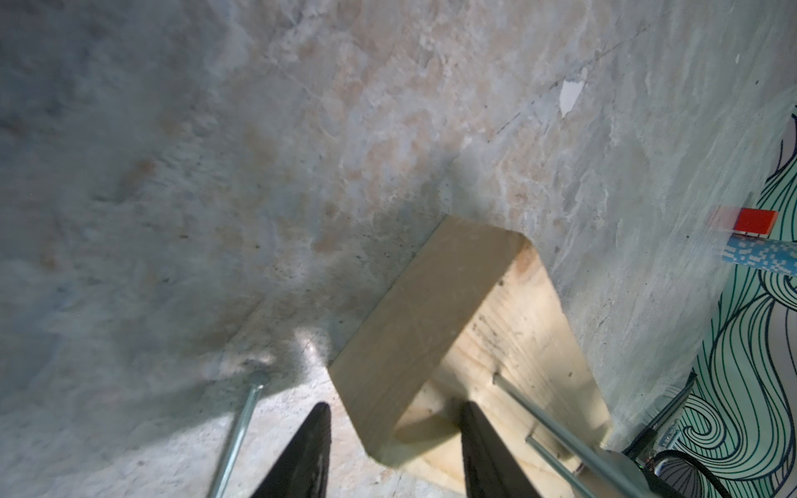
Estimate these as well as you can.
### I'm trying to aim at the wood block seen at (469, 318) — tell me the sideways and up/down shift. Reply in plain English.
23 millimetres to the right and 33 millimetres up in the gripper's frame.

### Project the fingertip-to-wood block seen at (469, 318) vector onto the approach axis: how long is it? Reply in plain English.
About 5 millimetres along the axis.

